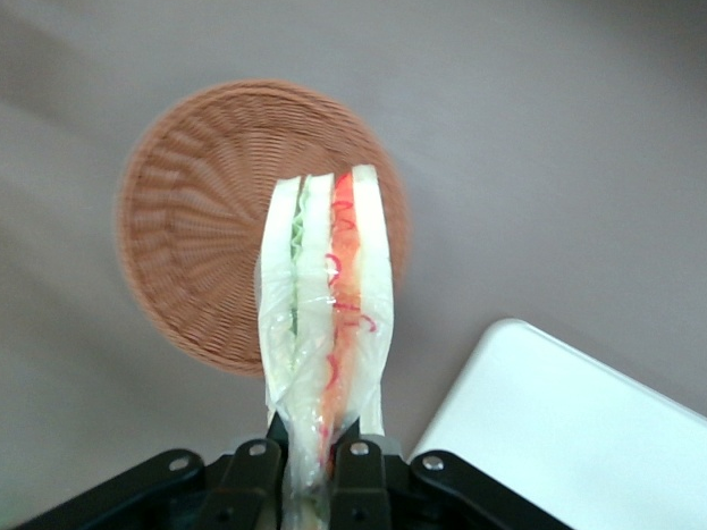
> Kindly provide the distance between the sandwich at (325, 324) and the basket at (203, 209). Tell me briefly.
Estimated: 37.9 cm.
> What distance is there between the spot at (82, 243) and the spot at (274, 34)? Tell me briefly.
Best guess: 31.6 cm.
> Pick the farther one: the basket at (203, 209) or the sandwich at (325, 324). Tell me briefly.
The basket, by depth.
